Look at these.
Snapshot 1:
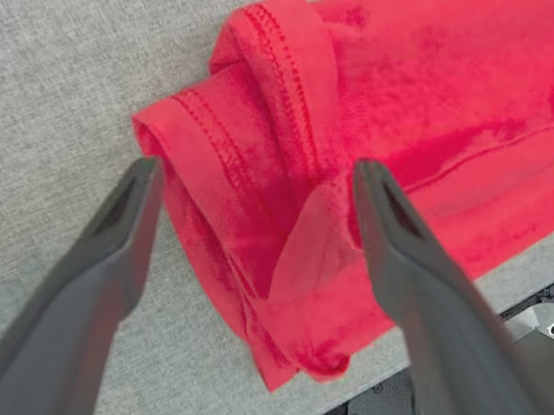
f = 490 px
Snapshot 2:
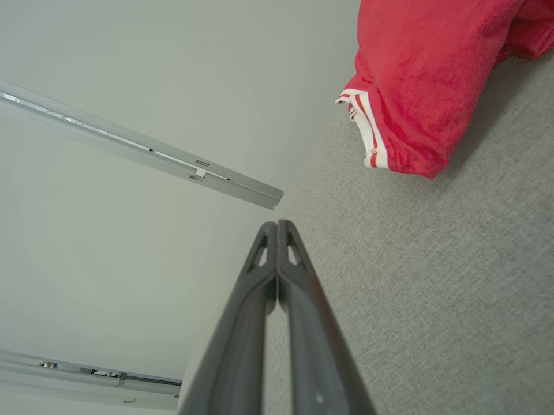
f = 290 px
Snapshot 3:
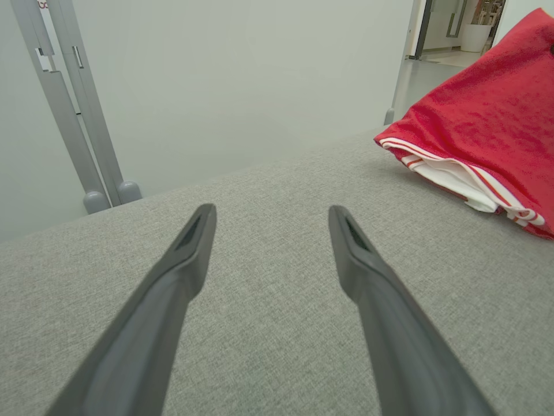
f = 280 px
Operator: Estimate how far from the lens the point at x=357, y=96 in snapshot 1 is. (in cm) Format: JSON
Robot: {"estimate_cm": 15.7}
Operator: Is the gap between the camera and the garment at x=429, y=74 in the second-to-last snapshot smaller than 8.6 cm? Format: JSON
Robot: {"estimate": false}
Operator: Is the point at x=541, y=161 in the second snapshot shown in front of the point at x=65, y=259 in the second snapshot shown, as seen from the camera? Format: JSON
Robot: {"estimate": true}
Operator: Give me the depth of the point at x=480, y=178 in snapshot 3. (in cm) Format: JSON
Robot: {"estimate_cm": 26.9}
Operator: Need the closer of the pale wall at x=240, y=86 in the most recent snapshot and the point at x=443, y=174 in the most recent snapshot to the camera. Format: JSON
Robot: {"estimate": "point at x=443, y=174 in the most recent snapshot"}
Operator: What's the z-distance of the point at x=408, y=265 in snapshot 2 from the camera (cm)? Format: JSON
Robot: {"estimate_cm": 19.3}
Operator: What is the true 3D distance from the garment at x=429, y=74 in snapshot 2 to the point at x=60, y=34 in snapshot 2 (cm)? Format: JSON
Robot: {"estimate_cm": 76.2}
